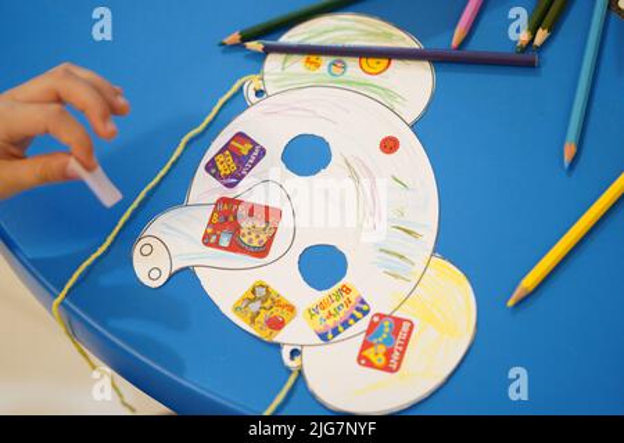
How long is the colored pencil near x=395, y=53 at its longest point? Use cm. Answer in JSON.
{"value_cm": 17.8}
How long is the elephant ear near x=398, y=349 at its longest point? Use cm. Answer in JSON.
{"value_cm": 10.3}
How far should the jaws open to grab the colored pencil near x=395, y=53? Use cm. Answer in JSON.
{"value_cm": 0.7}
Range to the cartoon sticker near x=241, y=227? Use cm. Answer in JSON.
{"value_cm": 62.9}
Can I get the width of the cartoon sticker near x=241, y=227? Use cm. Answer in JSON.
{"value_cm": 4.0}
